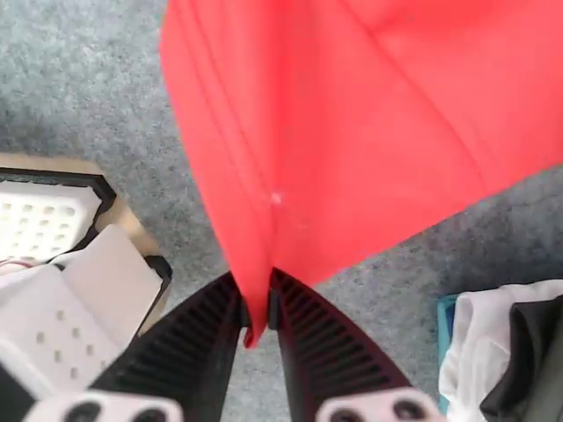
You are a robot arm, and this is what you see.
- range to point (261,384): 26 cm
- point (334,287) camera depth: 22 cm
- distance from point (334,287) to point (93,32): 17 cm
